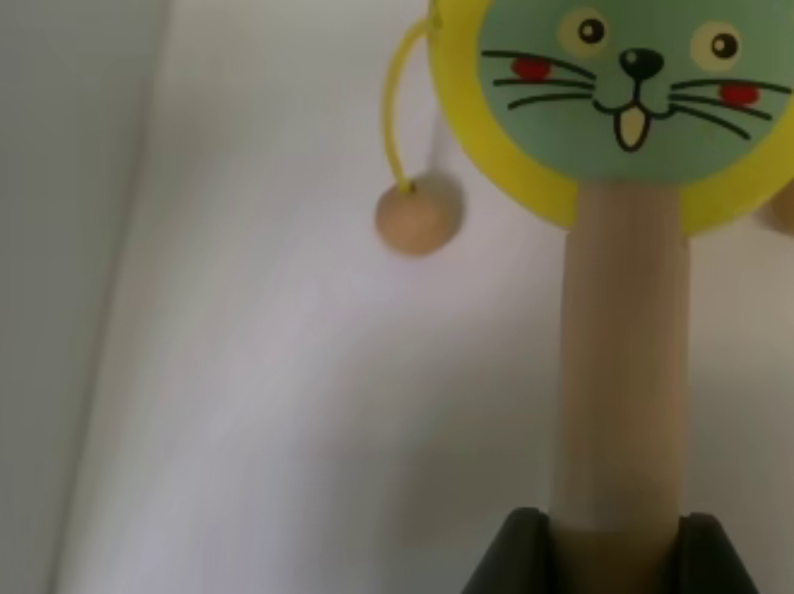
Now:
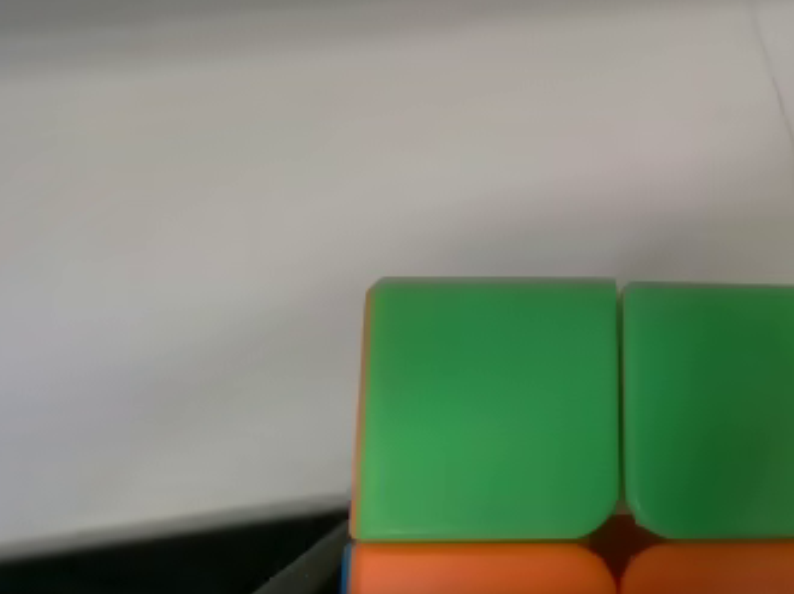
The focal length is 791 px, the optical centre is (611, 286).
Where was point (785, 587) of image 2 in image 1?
moved
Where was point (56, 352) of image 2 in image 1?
out of view
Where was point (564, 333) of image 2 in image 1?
moved
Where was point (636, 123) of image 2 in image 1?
out of view
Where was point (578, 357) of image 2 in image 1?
moved
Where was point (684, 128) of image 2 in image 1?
out of view
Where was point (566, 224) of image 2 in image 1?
out of view
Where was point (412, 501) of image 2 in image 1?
moved
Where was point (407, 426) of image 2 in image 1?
moved
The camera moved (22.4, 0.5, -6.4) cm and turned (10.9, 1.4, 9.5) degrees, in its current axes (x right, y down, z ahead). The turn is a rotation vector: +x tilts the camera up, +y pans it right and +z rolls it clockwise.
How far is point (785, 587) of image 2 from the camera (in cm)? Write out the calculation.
Same point in image 1: it moved, so can't triangulate
Estimated depth ≈ 8.1 cm
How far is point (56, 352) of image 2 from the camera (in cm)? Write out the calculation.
Same point in image 1: out of view, so can't triangulate
Estimated depth ≈ 19.9 cm
